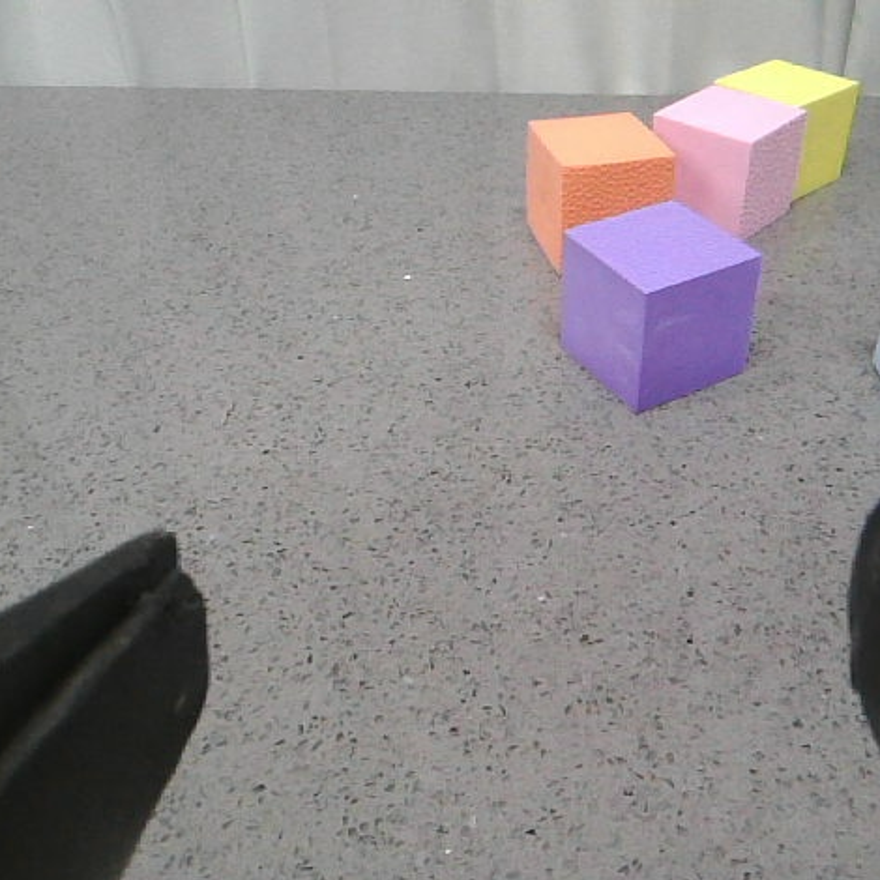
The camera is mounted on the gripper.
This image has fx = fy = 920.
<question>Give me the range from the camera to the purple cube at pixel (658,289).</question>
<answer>35.1 centimeters.</answer>
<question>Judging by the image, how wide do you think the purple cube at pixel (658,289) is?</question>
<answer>8.2 centimeters.</answer>
